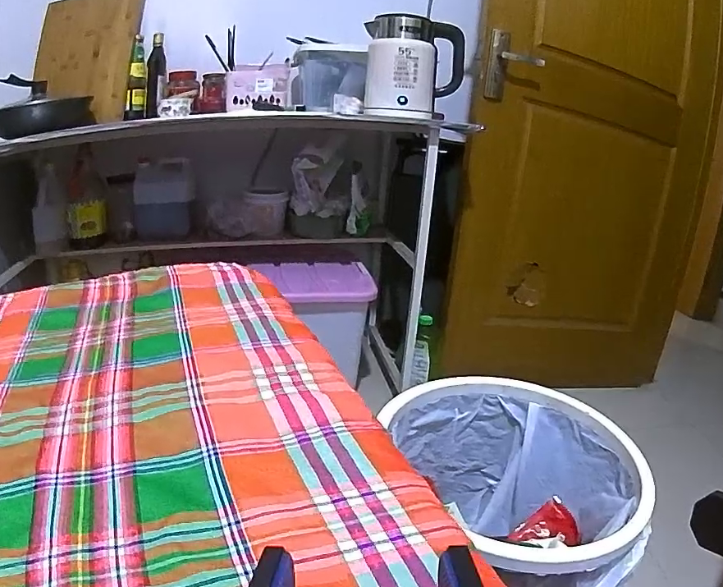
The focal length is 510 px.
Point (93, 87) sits 1.16 meters from the camera.
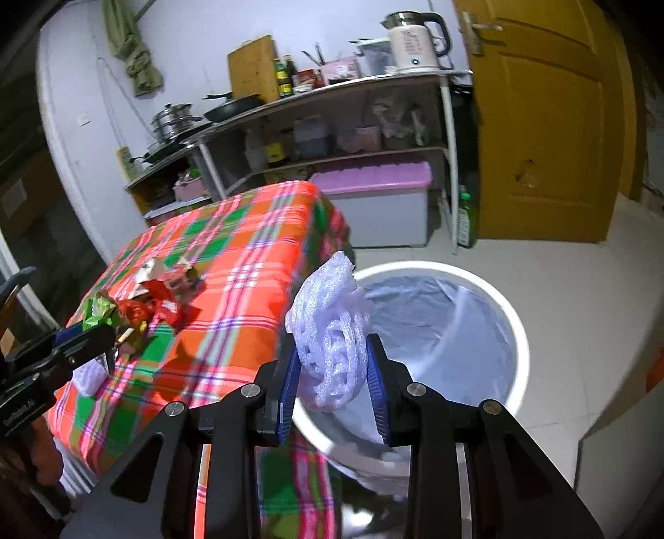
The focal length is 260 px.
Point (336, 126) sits 1.12 meters from the camera.
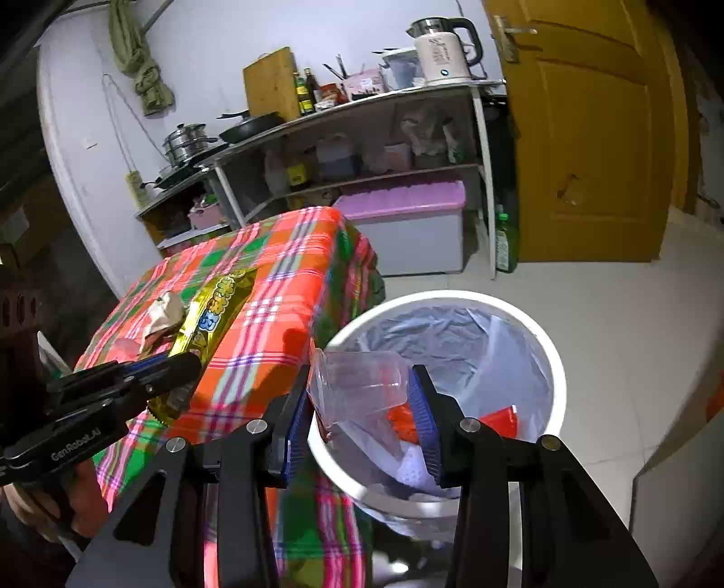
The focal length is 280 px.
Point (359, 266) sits 0.51 meters from the camera.
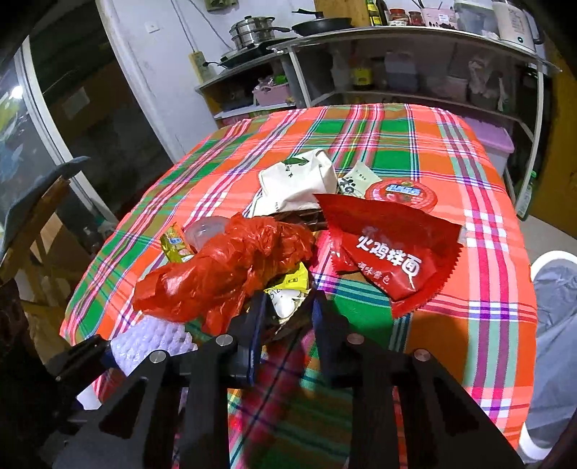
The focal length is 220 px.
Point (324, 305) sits 0.10 meters from the camera.
